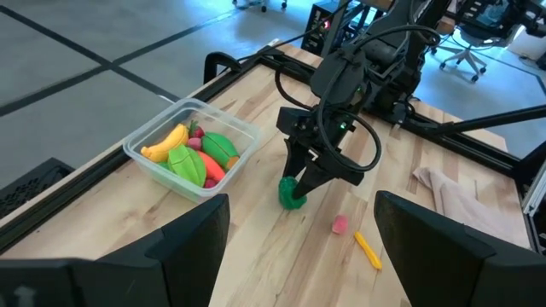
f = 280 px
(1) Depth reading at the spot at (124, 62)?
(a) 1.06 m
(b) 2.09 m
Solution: (b) 2.09 m
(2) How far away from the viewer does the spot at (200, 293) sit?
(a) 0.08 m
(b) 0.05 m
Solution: (a) 0.08 m
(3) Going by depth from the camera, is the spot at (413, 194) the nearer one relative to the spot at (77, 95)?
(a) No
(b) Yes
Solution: (b) Yes
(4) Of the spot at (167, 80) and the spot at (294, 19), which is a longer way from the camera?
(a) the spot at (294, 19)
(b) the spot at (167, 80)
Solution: (a) the spot at (294, 19)
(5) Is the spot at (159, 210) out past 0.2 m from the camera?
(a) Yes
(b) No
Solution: (a) Yes
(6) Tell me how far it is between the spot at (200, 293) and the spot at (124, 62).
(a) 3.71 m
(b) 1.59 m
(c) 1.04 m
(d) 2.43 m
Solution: (d) 2.43 m
